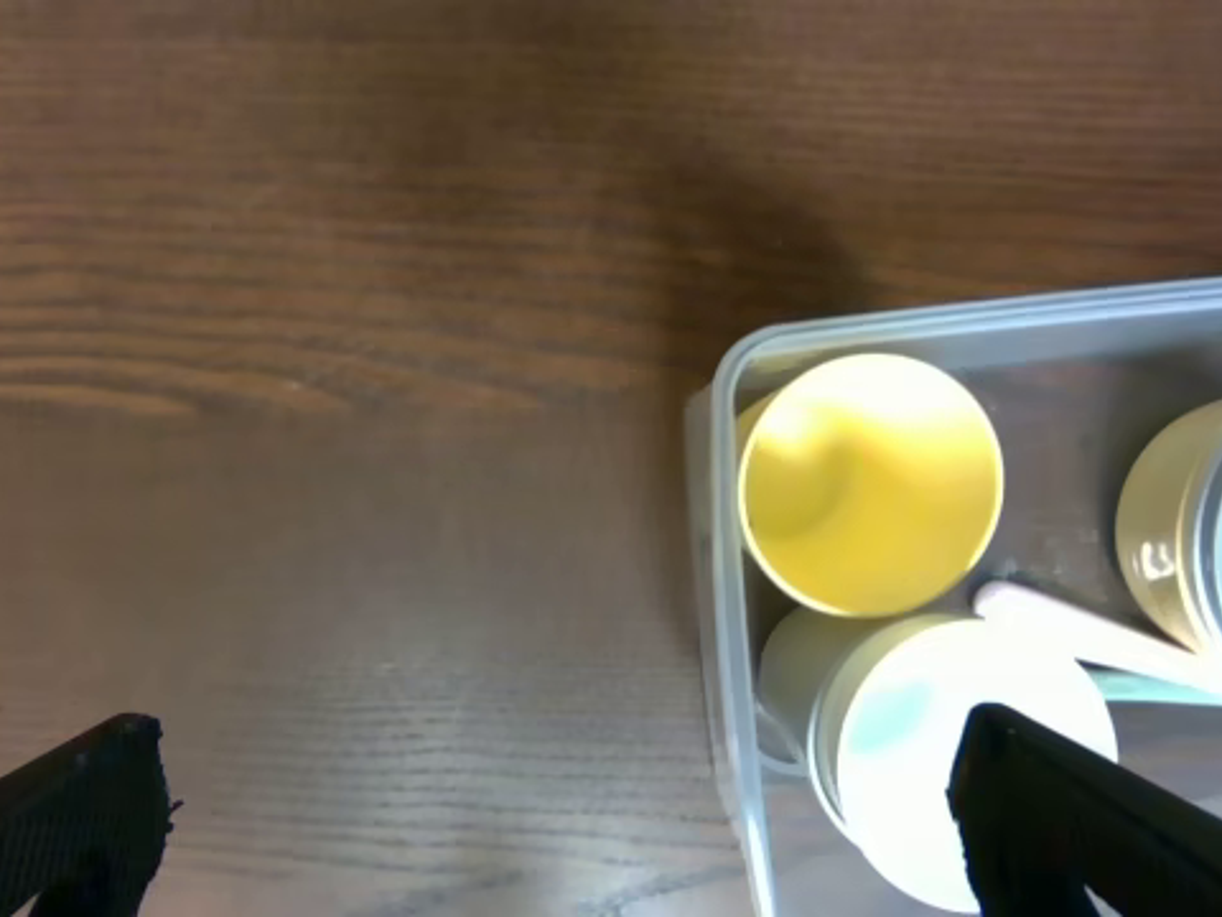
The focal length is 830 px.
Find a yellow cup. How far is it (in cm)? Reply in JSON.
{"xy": [869, 444], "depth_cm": 29.3}
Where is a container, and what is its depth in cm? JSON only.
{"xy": [1088, 365], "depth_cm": 32.7}
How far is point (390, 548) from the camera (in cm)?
31.8
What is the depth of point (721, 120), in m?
0.322
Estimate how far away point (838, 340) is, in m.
0.229
